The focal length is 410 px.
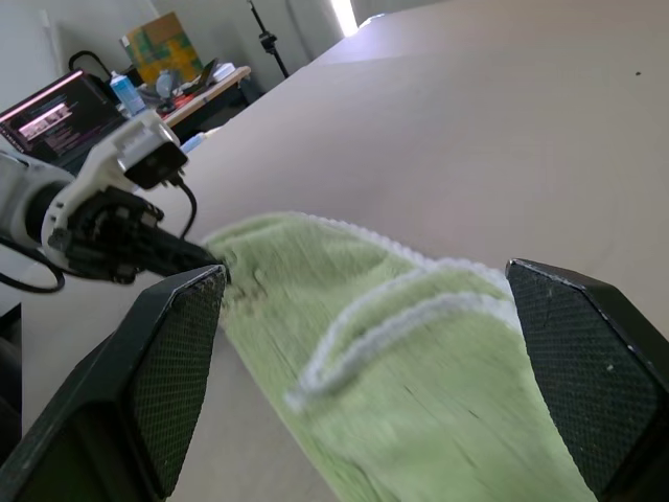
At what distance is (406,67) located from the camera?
50.3 cm

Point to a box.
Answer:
(162, 46)

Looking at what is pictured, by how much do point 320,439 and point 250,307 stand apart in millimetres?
110

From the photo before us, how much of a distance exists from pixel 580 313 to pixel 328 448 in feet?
0.455

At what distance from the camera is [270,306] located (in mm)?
263

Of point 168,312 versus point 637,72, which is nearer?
point 168,312

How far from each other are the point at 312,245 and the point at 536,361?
19.7cm

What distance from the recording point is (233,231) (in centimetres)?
31.9

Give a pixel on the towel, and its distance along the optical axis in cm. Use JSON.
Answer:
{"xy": [419, 417], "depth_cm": 16.8}

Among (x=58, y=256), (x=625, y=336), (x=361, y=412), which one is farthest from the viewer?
(x=58, y=256)

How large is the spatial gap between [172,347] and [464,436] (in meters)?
0.128

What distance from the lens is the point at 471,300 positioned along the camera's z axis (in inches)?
7.72

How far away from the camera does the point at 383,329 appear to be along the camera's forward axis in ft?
0.666

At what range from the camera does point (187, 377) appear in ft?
0.250

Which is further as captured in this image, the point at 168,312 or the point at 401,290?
the point at 401,290

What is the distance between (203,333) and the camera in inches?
3.39

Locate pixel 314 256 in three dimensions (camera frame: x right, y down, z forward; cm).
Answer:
(-1.0, 0.4, 27.0)

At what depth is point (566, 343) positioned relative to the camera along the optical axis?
0.077 metres

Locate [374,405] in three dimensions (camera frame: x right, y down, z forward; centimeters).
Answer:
(2.0, 6.9, 18.1)
